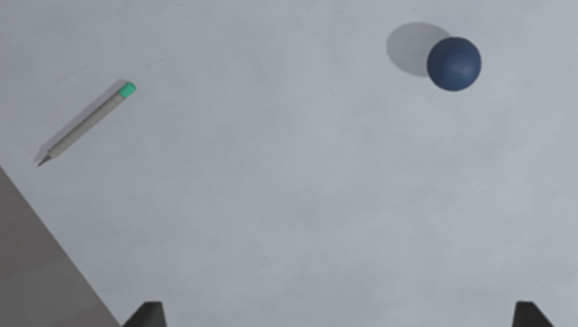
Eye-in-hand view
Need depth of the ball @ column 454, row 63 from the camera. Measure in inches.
13.2 inches
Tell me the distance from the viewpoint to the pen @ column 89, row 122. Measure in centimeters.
41.0 centimeters
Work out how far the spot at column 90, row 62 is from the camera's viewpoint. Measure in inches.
15.7 inches
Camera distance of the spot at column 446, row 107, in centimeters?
38.9 centimeters
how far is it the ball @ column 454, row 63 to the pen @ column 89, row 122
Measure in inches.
10.9 inches
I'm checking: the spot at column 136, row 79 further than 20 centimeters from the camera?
yes
